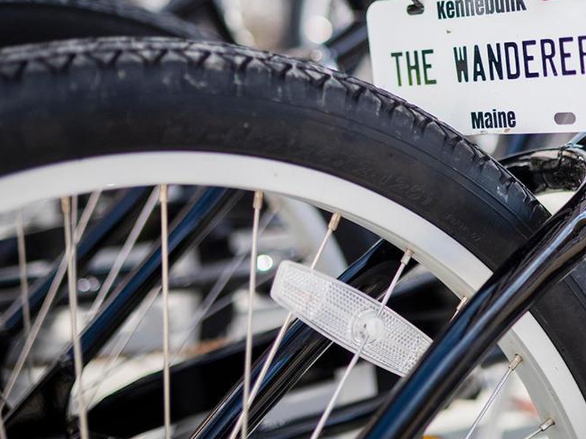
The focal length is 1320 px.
What depth does the camera see the hanging name tag seen at (505, 58) at?
80.5 cm
What is the longest dimension of the white spoke reflector seen at (349, 317)?
9.3 cm
Say the depth of the white spoke reflector seen at (349, 317).
74.4 cm
